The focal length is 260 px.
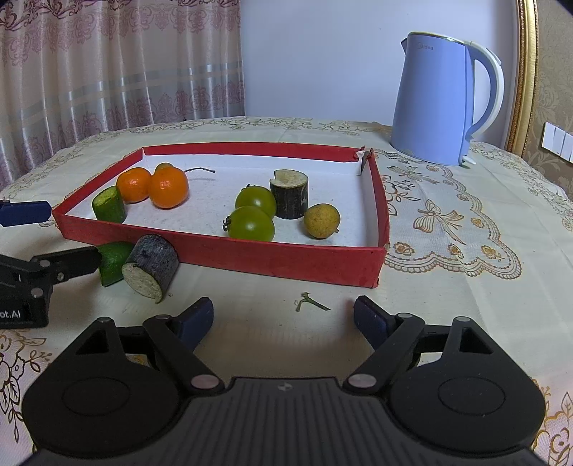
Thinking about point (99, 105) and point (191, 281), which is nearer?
point (191, 281)

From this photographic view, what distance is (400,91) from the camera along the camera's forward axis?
0.40m

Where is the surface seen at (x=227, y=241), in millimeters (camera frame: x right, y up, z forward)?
(-36, -2, 168)

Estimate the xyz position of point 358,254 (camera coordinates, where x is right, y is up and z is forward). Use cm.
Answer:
(4.6, -1.0, 16.0)

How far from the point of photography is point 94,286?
0.17 metres

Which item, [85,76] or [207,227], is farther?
[85,76]

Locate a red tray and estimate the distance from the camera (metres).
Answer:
[287, 256], 0.170 metres

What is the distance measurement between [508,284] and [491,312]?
0.157ft

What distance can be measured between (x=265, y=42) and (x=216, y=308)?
4.332 feet

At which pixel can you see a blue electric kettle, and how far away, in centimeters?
(442, 104), 34.6 centimeters

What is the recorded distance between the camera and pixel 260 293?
0.18 meters

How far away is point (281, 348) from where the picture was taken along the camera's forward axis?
14.2cm

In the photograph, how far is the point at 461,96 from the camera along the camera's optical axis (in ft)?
1.07

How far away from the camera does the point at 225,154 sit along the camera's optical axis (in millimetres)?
338

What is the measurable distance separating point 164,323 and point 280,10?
135.3 centimetres

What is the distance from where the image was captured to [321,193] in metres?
0.28

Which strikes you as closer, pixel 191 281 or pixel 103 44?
pixel 191 281

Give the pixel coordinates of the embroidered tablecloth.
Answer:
[466,251]

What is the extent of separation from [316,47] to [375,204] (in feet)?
3.53

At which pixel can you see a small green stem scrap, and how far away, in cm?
(319, 304), 16.8 cm

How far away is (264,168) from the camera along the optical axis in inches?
13.13
